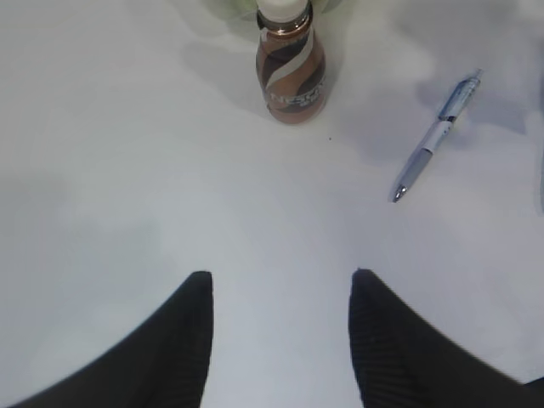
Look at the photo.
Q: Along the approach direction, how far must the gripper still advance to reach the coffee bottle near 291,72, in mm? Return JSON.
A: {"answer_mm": 222}
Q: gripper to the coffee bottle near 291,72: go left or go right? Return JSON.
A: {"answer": "right"}
